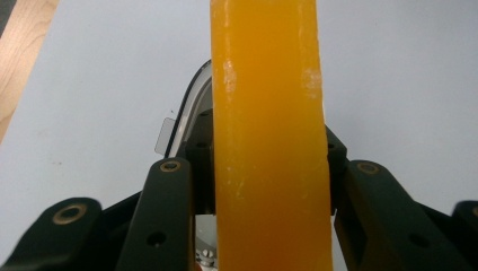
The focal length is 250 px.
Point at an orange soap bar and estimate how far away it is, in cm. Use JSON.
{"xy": [273, 191], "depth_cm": 7.3}
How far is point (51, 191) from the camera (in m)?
0.20
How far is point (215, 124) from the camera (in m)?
0.08
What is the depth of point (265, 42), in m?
0.08
